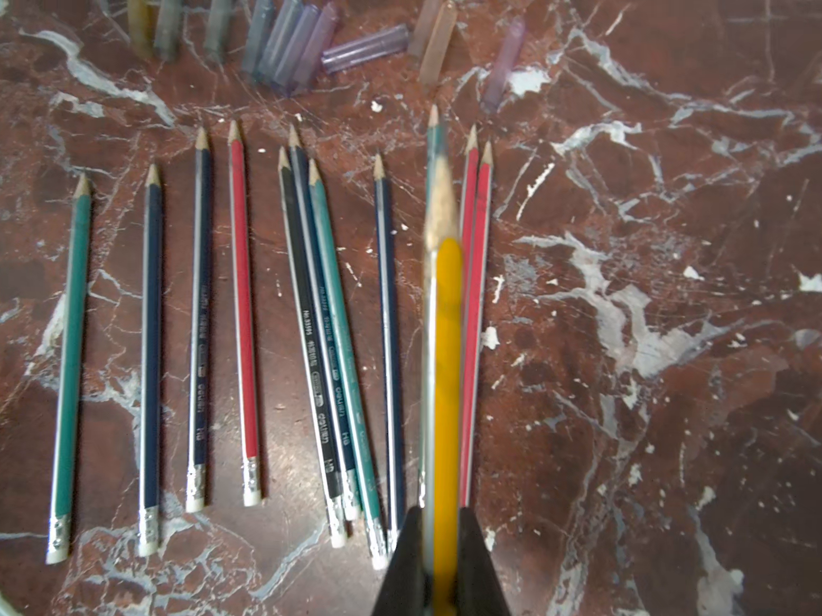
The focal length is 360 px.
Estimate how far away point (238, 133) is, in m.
0.190
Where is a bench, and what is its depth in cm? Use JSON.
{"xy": [709, 383], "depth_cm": 15.5}
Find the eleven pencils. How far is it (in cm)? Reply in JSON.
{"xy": [243, 307], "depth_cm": 17.3}
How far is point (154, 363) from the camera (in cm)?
17.6
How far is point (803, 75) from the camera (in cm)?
16.9
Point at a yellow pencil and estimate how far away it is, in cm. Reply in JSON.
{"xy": [447, 357], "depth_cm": 6.5}
